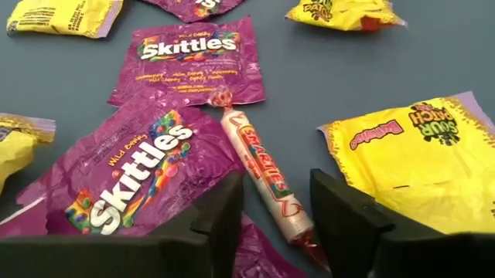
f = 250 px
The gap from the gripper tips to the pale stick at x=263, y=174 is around 1.0 cm.
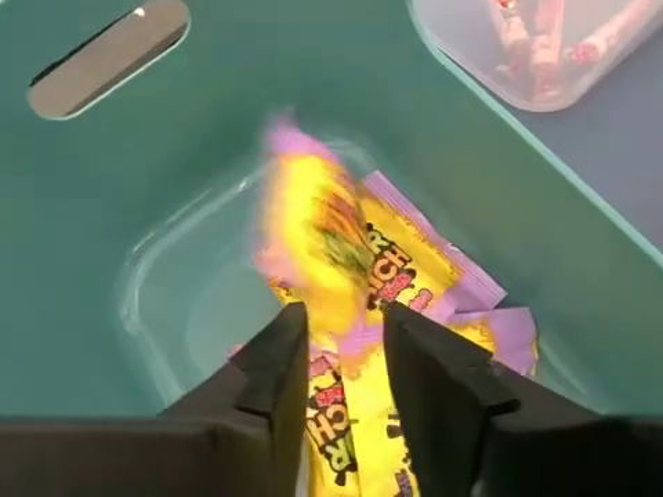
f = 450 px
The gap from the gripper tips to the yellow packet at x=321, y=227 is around 6.2 cm.
